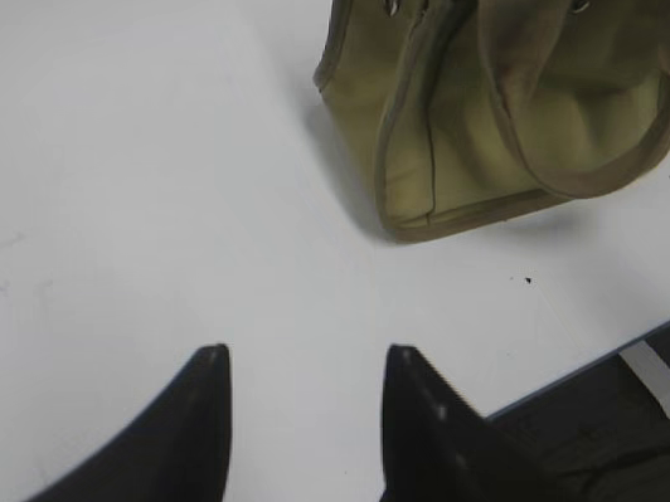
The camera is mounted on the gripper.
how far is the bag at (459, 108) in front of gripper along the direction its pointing 0.264 metres
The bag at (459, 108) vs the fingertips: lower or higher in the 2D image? higher
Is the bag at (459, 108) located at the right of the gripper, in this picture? yes
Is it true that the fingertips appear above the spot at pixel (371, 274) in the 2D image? no
